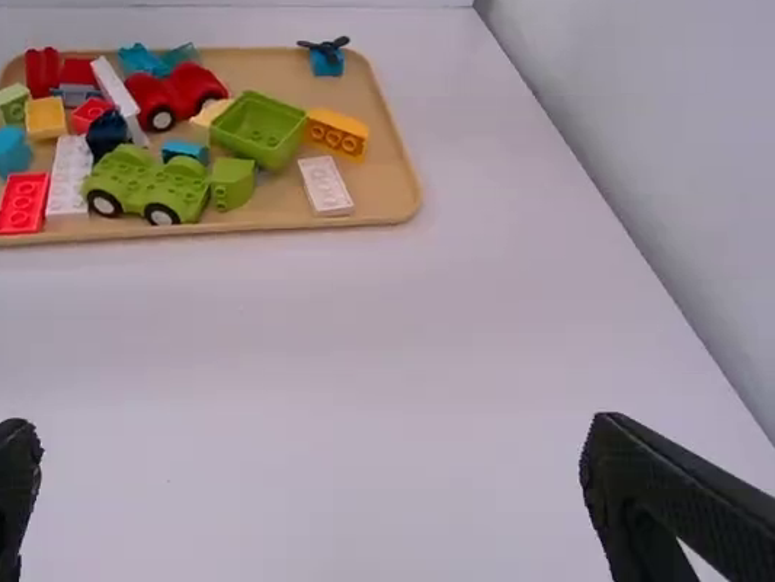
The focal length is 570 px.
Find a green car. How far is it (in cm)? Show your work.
Location: (147, 188)
Opposite edges: (89, 175), (211, 197)
Size in the image = √((211 - 89)² + (197 - 175)²) = 124 px
Actual size ≈ 9.6 cm
Depth = focal length · actual size / size in the image = 570 · 9.6 / 124 = 44.1 cm
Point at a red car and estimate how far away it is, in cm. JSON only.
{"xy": [175, 96], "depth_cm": 53.0}
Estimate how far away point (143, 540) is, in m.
0.305
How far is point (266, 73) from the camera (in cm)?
61.5
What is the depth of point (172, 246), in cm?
44.5
